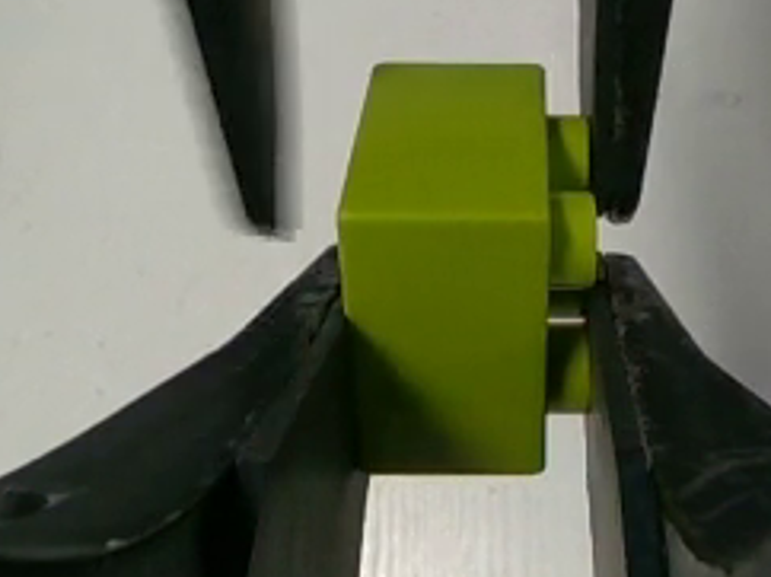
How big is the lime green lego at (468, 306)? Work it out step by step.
True size ~ 4.3 cm
Edges: (468, 68), (468, 470)
Size in pixels = 470 - 68 = 402 px
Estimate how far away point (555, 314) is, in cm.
12.8
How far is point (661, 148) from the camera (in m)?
0.38
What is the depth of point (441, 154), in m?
0.12
